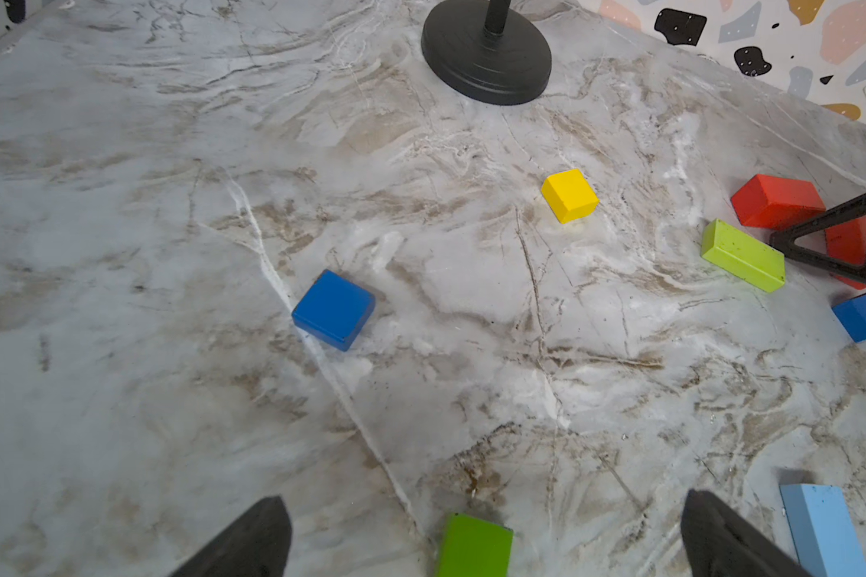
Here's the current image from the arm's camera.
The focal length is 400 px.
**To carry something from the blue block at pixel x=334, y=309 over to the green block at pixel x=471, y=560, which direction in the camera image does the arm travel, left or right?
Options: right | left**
right

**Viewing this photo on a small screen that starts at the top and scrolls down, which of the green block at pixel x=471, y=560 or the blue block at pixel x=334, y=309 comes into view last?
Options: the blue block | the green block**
the green block

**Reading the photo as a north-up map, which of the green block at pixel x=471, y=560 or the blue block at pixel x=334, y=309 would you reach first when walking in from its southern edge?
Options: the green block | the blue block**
the green block

